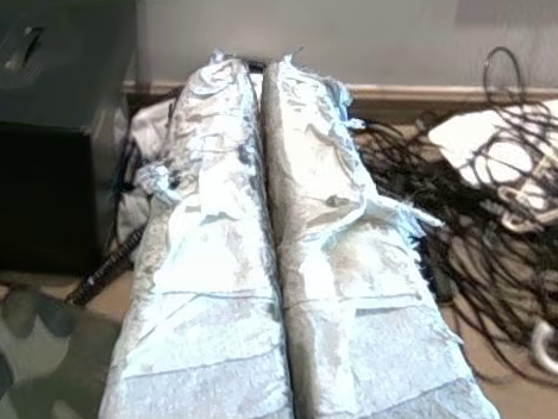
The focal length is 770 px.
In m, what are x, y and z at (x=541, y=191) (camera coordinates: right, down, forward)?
(0.373, -0.030, 1.168)

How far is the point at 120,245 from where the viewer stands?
1066mm

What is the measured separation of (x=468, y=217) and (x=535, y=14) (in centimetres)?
37.3

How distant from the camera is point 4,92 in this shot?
94.4 centimetres

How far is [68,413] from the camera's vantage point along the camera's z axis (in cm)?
69.7

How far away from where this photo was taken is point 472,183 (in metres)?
1.18

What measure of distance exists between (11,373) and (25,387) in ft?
0.07

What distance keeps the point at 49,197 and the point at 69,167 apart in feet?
0.20

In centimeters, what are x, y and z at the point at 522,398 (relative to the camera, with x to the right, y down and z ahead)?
(28.2, 22.0, 97.9)

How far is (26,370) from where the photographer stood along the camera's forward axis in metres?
0.73

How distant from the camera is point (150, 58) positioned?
128.9cm

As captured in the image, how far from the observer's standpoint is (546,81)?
1.39 meters

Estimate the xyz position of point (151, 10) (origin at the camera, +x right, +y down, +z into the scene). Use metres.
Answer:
(-0.213, -0.327, 1.232)

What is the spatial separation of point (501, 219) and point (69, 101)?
2.037ft

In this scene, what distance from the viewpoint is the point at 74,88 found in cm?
96.1

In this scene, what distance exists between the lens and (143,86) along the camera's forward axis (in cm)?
130.1

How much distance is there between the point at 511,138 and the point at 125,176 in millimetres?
603

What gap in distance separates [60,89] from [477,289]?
2.032 ft
